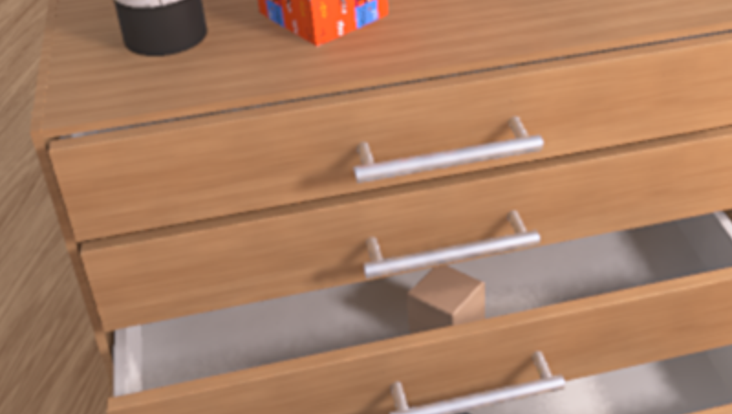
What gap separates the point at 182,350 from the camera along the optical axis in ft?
2.809

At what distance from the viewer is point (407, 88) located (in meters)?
0.683

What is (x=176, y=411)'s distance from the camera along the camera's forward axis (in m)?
0.730

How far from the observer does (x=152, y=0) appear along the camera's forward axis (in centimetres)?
69.4

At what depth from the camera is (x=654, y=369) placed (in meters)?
0.908

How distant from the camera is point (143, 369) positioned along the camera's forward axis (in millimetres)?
844

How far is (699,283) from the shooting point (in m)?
0.761

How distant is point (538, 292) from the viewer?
0.873 m

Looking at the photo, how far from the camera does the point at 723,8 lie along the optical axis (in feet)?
2.373
